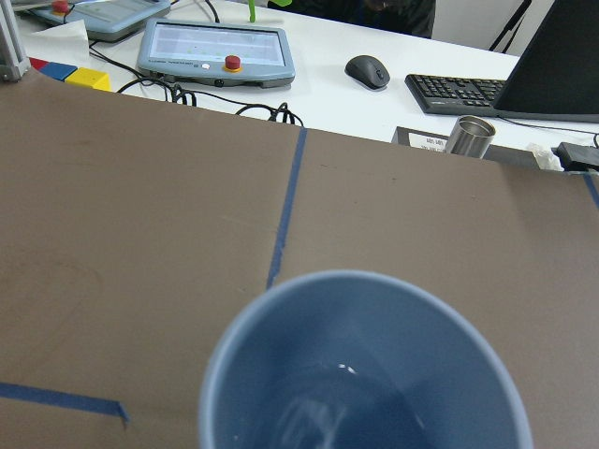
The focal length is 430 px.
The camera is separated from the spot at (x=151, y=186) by 0.46 metres.
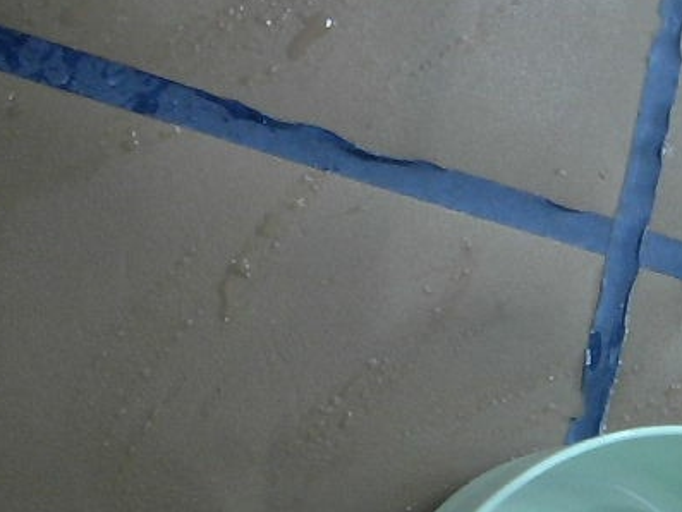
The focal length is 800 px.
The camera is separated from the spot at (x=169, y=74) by 0.19 metres.
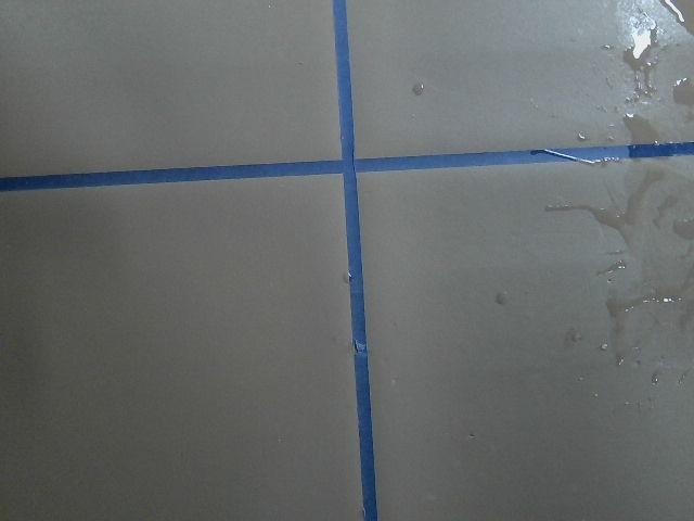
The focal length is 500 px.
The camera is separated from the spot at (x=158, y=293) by 0.36 metres.
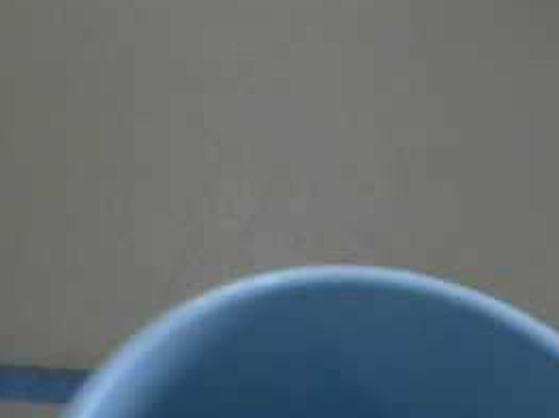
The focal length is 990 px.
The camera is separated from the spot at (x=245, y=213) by 0.29 metres.
